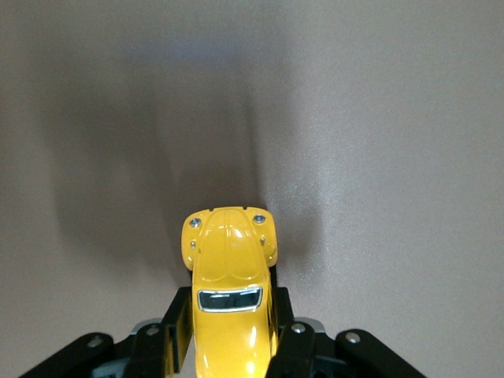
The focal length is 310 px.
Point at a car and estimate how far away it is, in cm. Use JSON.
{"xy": [230, 253], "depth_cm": 13.6}
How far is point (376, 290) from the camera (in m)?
0.168
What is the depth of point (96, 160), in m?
0.156
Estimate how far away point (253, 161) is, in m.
0.156
